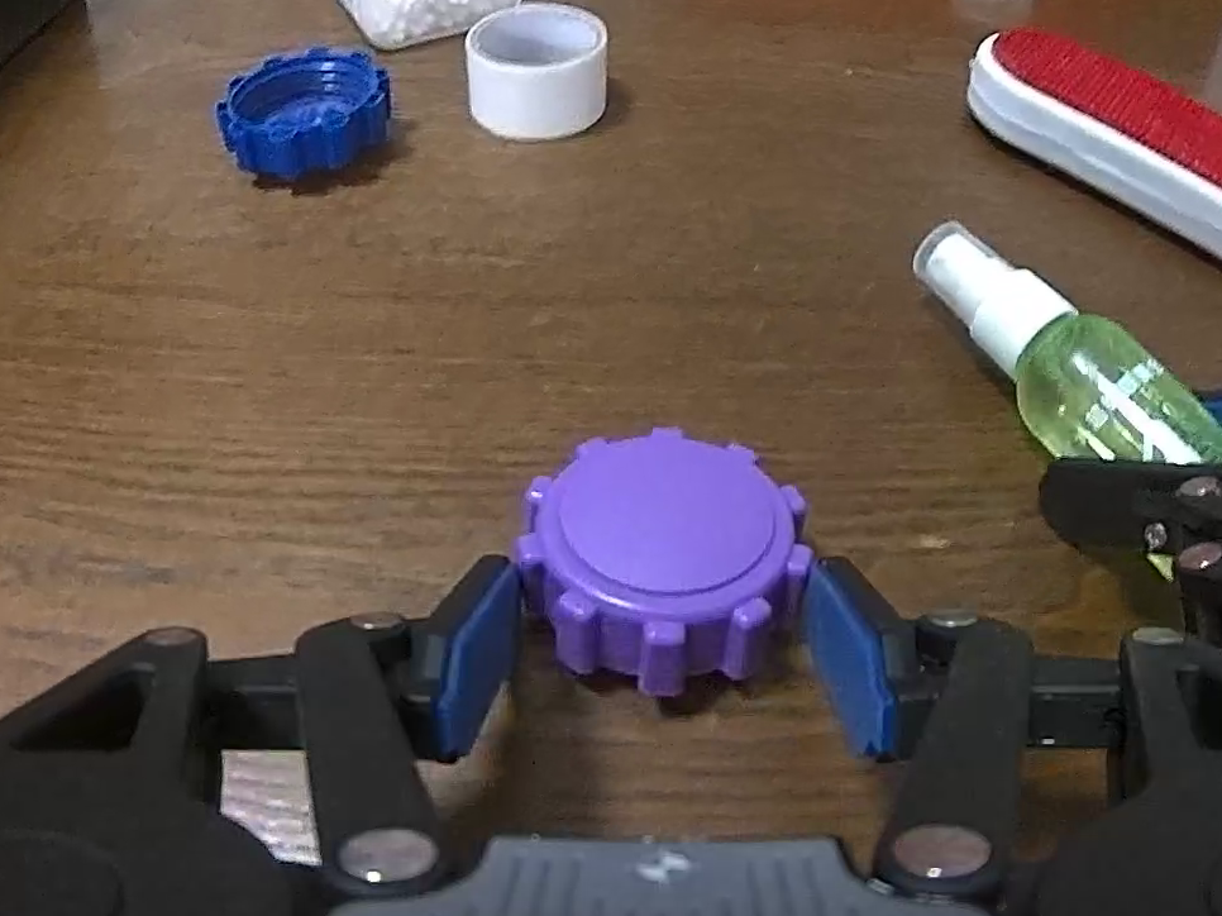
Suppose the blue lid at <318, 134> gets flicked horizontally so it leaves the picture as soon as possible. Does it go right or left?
Left.
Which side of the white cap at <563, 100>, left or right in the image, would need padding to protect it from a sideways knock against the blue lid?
Left.
